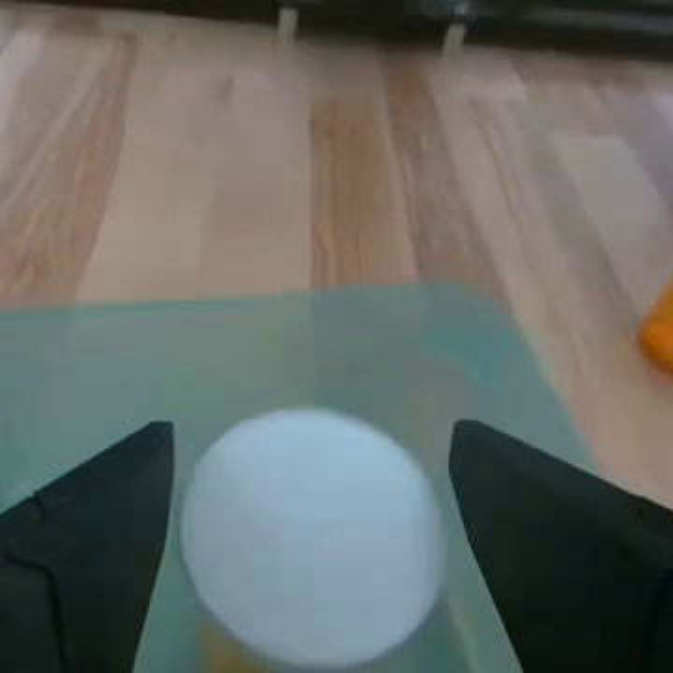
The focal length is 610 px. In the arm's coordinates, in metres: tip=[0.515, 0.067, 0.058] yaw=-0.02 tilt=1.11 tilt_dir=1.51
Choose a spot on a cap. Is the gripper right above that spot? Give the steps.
Cap: pixel (307, 509)
Spot straight below the gripper: (316, 443)
Error right in the picture ≈ -0.003 m
Error up in the picture ≈ -0.016 m
Picture right, in the arm's axes = (cos(yaw), sin(yaw)) = (cos(-0.02), sin(-0.02)) = (1.000, -0.020)
Picture up, in the arm's axes = (-sin(yaw), cos(yaw)) = (0.020, 1.000)
Move = error right * picture right + error up * picture up = -0.003 * (1.000, -0.020) + (-0.016) * (0.020, 1.000) = (-0.003, -0.016) m
Target = tip + move = (0.515, 0.067) + (-0.003, -0.016) = (0.512, 0.051) m
Length of the move = sqrt((-0.003)^2 + (-0.016)^2) = 0.016 m
Lined up (within 0.02 m)? 0.016 < 0.02, so yes
